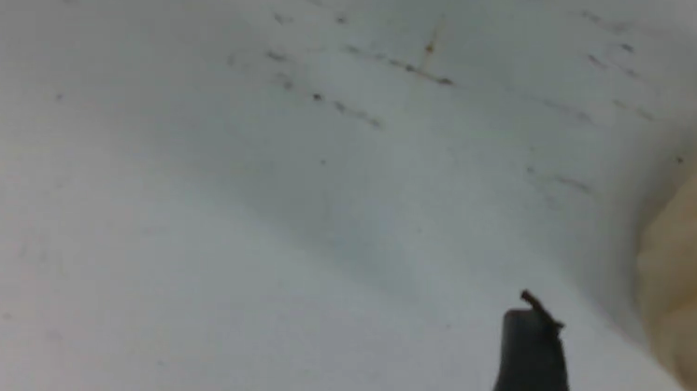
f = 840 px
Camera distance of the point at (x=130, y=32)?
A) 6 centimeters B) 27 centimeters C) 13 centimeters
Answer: C
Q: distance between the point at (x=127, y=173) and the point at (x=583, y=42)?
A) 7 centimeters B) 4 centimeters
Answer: A
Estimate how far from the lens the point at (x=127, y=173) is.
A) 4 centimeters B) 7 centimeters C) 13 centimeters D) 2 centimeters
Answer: C
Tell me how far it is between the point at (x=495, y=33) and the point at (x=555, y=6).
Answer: 1 centimeter
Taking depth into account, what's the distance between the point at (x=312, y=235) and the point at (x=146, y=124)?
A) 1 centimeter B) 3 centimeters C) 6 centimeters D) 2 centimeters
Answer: B
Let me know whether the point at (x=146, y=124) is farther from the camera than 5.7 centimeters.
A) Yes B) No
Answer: A
